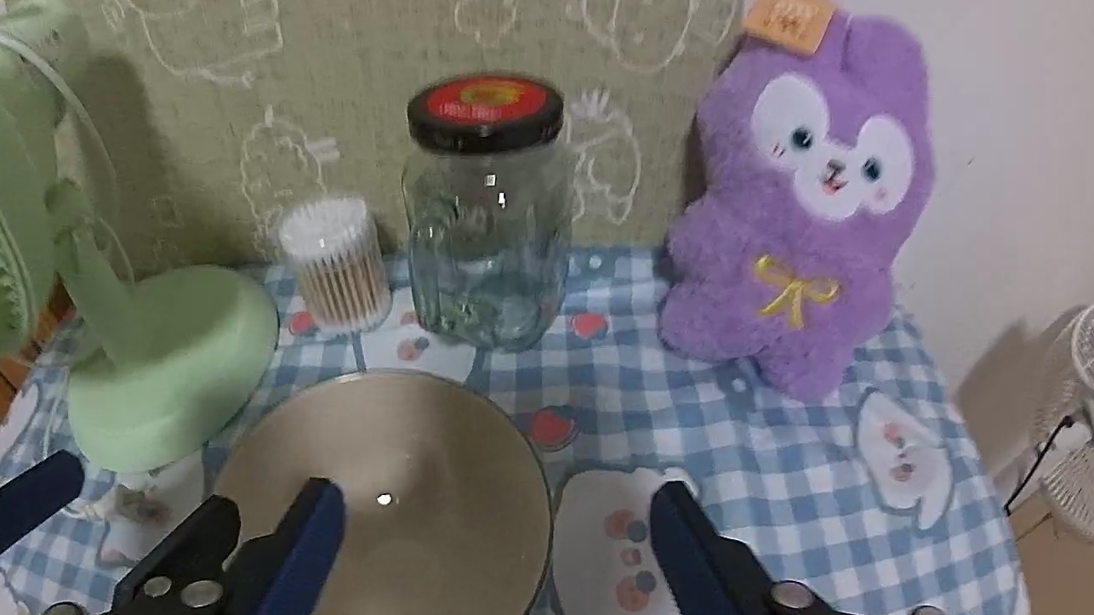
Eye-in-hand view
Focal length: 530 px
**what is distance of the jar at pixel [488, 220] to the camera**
Approx. 23.2 centimeters

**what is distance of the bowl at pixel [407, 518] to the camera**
Approx. 20.3 centimeters

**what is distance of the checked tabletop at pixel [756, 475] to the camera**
Approx. 23.8 centimeters

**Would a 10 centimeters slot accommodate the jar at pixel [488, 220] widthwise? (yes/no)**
Yes

